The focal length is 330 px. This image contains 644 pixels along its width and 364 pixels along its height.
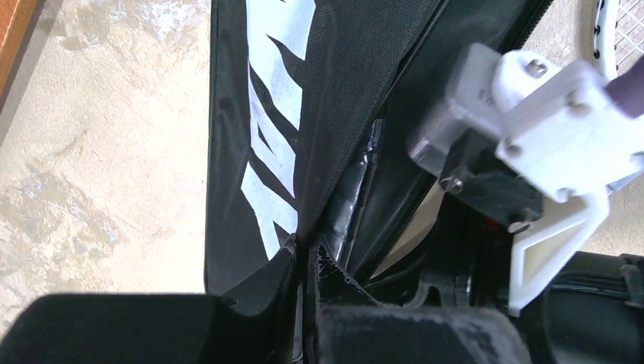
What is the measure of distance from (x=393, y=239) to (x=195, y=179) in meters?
0.135

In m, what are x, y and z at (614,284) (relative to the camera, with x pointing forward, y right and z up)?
(0.110, 0.098, -0.034)

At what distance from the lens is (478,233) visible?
0.369ft

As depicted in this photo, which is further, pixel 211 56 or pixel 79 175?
pixel 79 175

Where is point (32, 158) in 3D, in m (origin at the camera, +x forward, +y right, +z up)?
(0.218, -0.199, 0.018)

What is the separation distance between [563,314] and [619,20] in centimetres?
14.2

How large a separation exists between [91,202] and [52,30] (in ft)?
0.364

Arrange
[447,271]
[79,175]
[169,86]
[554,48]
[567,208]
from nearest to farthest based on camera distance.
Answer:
[567,208] → [447,271] → [554,48] → [169,86] → [79,175]

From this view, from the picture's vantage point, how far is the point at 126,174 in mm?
216

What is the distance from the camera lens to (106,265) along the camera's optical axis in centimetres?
25.3

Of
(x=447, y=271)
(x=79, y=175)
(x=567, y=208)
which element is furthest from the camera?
(x=79, y=175)

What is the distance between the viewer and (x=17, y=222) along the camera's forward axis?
243mm

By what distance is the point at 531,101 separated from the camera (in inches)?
2.71

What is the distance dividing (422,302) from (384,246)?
0.099 meters

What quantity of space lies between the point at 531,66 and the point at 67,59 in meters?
0.232

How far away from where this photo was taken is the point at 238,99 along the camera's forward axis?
18.2 cm

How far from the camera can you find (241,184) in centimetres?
20.4

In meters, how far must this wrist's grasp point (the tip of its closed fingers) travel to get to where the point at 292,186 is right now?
0.054

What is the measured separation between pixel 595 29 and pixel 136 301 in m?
0.212

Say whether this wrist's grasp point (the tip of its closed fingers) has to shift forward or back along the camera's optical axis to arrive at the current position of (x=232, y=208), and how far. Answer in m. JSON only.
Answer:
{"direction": "forward", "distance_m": 0.063}

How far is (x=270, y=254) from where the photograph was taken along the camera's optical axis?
8.64 inches

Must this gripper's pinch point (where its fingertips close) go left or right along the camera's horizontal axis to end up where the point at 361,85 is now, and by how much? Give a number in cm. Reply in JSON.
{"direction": "right", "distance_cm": 2.0}

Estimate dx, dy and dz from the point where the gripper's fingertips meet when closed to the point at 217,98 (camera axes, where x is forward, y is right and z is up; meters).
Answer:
(0.035, -0.054, 0.074)

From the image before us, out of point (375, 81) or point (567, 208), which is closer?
point (567, 208)

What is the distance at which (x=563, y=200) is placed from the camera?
0.244 ft

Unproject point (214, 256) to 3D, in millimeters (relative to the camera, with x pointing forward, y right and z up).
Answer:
(229, -79, -50)

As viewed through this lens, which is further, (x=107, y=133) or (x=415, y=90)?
(x=107, y=133)
